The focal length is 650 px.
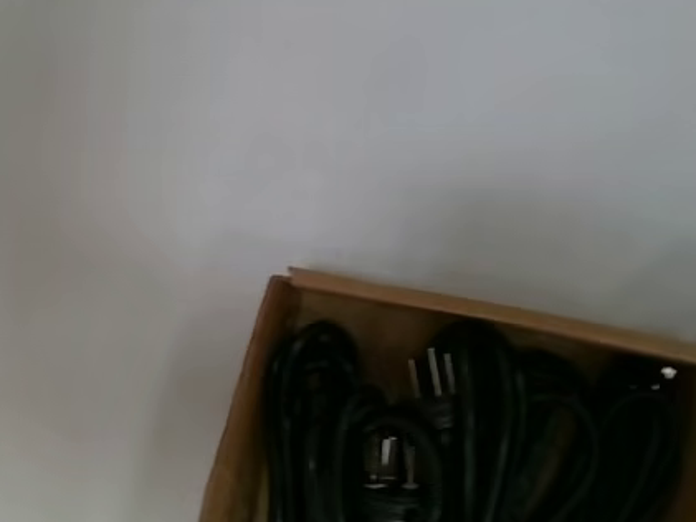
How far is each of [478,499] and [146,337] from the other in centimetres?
17.9

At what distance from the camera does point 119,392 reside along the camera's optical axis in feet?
1.066

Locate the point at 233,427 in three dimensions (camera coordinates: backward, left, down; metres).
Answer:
(-0.275, 0.050, 0.072)

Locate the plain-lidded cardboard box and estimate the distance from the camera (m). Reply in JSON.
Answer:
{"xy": [235, 498], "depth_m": 0.293}

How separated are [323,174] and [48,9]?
0.556 feet

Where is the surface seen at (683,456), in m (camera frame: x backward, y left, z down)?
(-0.279, -0.140, 0.082)

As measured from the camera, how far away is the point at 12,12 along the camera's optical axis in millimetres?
333

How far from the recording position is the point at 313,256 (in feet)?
1.071

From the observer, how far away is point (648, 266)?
0.321m

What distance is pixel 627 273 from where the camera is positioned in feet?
1.053

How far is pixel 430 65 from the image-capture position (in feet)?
1.081

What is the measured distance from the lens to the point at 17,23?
33.3 centimetres

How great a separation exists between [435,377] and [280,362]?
0.229ft

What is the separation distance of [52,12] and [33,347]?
0.580ft

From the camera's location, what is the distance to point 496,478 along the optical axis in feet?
0.905

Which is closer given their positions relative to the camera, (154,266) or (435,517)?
(435,517)

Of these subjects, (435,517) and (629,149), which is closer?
(435,517)
